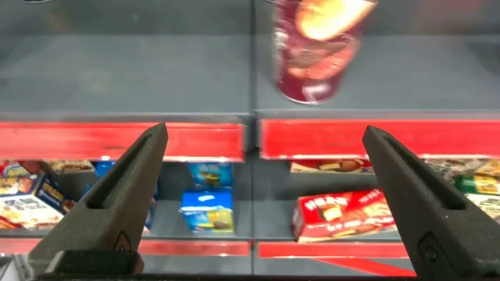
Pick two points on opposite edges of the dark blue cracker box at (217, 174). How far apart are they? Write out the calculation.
Real size ≈ 9.6 cm
Opposite edges: (191, 174), (232, 174)
Size in pixels = 232 - 191 = 41 px
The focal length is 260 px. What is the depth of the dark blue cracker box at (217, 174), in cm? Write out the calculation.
Depth = focal length · real size / size in pixels = 260 · 9.6 / 41 = 60.9 cm
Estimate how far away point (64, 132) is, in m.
0.248
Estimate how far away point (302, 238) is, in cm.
53.1
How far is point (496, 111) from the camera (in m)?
0.242
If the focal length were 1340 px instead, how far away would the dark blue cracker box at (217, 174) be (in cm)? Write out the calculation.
Depth = focal length · real size / size in pixels = 1340 · 9.6 / 41 = 313.8 cm
